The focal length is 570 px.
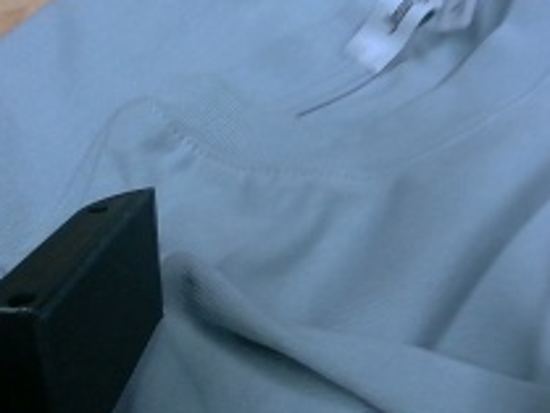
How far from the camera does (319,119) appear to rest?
14.7 centimetres

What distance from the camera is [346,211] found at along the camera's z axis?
113 mm

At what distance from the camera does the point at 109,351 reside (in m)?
0.081

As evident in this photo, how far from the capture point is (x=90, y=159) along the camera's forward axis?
0.460 ft

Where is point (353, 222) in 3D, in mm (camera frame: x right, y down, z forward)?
(16, 3, 110)

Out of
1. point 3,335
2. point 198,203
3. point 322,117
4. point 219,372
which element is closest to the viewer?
point 3,335

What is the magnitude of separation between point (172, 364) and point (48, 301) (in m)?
0.032

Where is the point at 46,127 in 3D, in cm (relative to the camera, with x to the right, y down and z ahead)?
(-5.9, -2.1, 15.0)

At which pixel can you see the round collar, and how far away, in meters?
(443, 109), 0.136 meters

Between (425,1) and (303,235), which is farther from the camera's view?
(425,1)

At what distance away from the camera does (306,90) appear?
6.08 inches

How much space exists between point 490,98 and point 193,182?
0.241 ft

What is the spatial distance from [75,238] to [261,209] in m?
0.044

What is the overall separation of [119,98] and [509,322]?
112 mm

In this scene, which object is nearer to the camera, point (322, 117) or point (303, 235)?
point (303, 235)

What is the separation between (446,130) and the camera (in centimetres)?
12.9

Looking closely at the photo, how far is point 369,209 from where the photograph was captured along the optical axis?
0.369 ft

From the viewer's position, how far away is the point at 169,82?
0.515 ft
